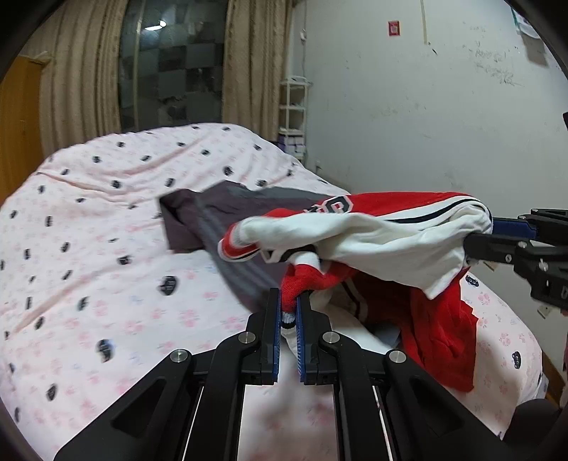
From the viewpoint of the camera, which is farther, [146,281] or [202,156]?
[202,156]

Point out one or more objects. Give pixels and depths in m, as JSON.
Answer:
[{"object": "pink printed bedsheet", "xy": [107, 220], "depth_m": 0.453}]

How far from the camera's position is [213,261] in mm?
346

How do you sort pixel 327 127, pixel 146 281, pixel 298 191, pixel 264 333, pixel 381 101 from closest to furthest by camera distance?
pixel 264 333
pixel 146 281
pixel 298 191
pixel 381 101
pixel 327 127

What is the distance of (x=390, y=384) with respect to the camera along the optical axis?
55 mm

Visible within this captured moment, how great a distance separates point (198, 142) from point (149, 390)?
764mm

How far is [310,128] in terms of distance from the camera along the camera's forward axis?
1.729 meters

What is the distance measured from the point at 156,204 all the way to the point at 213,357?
58.3 cm

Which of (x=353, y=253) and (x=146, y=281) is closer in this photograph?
(x=353, y=253)

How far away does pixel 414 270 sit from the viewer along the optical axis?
13.6 centimetres

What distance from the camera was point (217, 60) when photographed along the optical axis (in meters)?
1.351

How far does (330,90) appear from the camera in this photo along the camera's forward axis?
1.367 meters

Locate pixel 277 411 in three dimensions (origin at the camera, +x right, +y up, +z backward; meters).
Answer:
(-0.007, -0.178, -0.173)

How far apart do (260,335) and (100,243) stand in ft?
1.670

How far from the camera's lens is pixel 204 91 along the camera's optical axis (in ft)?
4.859

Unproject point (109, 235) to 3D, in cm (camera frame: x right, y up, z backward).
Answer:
(-41.5, 1.0, -39.4)

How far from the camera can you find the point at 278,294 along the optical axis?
112 millimetres

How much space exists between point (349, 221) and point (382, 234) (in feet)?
0.087
